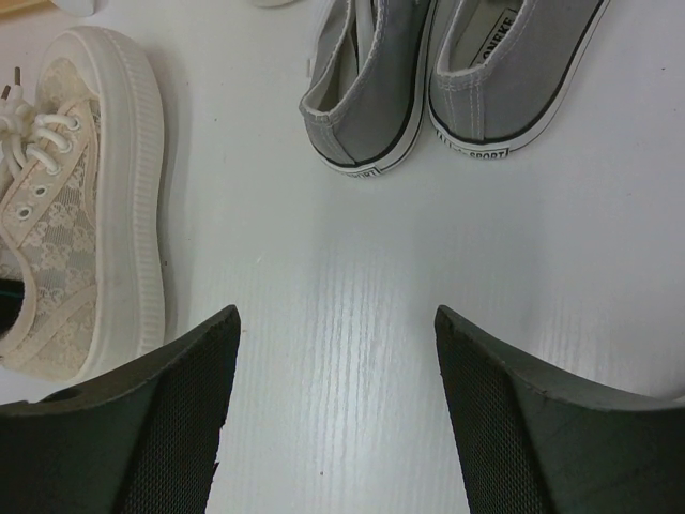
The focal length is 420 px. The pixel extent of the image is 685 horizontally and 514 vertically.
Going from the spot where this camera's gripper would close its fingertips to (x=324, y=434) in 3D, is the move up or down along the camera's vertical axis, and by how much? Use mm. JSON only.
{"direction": "down", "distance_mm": 82}

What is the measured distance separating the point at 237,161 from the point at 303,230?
0.07 m

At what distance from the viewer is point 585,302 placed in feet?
0.66

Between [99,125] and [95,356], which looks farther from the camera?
[99,125]

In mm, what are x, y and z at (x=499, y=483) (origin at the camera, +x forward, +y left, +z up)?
(88, -34, -48)

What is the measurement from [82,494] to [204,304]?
22.9cm

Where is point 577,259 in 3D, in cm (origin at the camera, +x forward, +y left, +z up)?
(20.5, -11.7, -0.1)

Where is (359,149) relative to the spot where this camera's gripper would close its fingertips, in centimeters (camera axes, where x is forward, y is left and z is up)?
(6.2, -1.1, 7.5)

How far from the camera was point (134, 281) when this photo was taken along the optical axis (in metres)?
0.26

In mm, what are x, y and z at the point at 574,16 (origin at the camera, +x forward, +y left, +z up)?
(184, -104, 107)

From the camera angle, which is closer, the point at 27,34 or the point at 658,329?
the point at 658,329

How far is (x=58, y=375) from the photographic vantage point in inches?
9.54

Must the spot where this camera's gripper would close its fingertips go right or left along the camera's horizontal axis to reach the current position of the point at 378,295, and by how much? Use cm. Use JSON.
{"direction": "right", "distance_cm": 2.4}

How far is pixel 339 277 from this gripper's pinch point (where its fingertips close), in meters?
0.10

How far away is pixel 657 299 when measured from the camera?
19.1 centimetres

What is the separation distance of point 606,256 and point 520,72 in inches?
3.86

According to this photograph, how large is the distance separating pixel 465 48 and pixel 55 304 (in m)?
0.25

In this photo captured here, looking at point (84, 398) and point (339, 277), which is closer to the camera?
point (84, 398)

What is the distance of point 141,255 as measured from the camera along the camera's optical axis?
0.27 m

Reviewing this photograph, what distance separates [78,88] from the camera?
0.28 m

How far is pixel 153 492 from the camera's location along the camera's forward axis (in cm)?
8.0

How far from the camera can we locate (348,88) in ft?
0.64

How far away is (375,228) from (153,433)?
182mm

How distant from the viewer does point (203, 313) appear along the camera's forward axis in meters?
0.28

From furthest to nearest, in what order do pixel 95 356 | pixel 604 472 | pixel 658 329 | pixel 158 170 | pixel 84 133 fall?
pixel 158 170
pixel 84 133
pixel 95 356
pixel 658 329
pixel 604 472

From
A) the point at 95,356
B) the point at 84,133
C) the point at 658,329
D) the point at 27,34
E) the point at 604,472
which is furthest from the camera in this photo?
the point at 27,34
